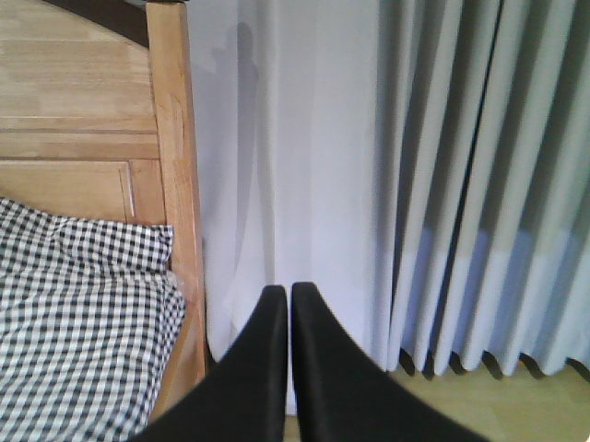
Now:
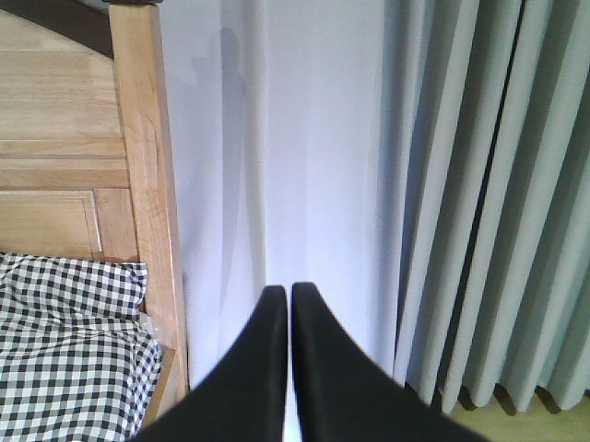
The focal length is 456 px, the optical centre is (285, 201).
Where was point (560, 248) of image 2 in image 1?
[540, 223]
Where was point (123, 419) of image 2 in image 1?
[157, 345]
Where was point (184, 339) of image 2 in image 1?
[203, 296]
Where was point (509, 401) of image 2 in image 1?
[496, 367]
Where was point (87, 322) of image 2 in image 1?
[122, 274]
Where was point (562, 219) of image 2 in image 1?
[542, 197]
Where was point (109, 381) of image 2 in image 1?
[144, 317]
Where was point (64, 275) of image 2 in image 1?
[103, 234]
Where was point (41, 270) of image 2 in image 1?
[84, 229]
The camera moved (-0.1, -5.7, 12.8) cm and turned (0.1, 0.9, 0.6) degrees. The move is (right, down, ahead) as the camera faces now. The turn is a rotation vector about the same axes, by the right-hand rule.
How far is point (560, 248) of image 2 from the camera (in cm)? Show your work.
In image 1: (540, 223)
Lens distortion: small
With the camera's turn undone = (540, 223) rotated by (-0.1, -0.9, -0.6) degrees = (531, 221)
Shift in x = 531 - 560 = -29 px
Pixels from centre = 531 - 285 = 246 px
Depth = (focal length × move right - pixels from centre × move ahead) / shift = (456 × (-0.1) - 246 × 12.8) / (-29) = (-45.6 - 3148.8) / (-29) = -3194.4 / (-29) = 110.2 cm
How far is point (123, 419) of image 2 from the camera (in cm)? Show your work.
In image 1: (157, 345)
Lens distortion: small
With the camera's turn undone = (157, 345) rotated by (-0.1, -0.9, -0.6) degrees = (151, 348)
Shift in y = 348 - 419 = -71 px
Pixels from centre = 348 - 201 = 147 px
Depth = (focal length × move down - pixels from centre × move ahead) / shift = (456 × (-5.7) - 147 × 12.8) / (-71) = (-2599.2 - 1881.6) / (-71) = -4480.8 / (-71) = 63.1 cm
